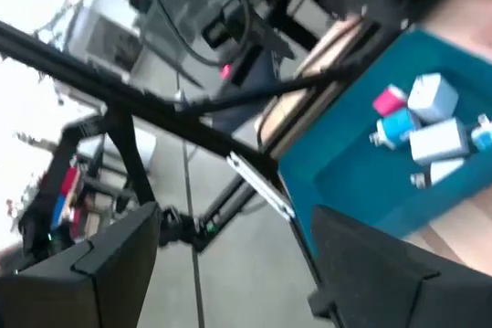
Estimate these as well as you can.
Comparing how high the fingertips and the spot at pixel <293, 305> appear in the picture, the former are higher.
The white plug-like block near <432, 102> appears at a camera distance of 12.8 in.
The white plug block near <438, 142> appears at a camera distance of 12.7 in.
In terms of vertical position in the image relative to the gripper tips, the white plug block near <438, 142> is further up.
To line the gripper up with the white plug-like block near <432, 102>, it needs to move 9.3 in right.
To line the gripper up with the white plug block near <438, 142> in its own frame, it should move 9.5 in right and 1.3 in down.
